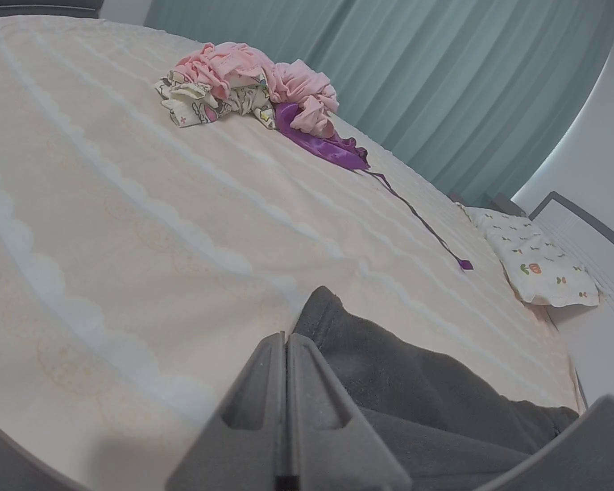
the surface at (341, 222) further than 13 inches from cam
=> no
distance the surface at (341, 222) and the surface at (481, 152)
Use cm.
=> It's about 158.4 centimetres.
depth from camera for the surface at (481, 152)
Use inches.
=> 48.7 inches from the camera.
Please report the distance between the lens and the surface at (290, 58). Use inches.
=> Roughly 46.6 inches.
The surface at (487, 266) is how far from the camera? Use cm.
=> Estimated at 55.8 centimetres.
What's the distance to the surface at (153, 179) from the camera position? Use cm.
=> I'd say 14.2 centimetres.
